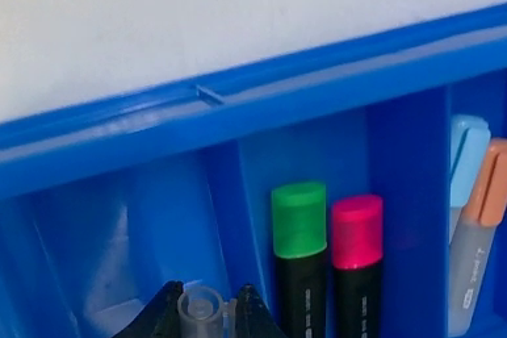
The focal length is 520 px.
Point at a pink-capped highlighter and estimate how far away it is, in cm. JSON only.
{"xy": [356, 215], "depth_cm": 24.7}
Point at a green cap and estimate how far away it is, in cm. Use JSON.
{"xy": [298, 204], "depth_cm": 23.6}
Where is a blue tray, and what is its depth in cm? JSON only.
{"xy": [91, 204], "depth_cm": 22.5}
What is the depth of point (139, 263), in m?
0.242
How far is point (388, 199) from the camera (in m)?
0.250
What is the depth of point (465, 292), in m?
0.291
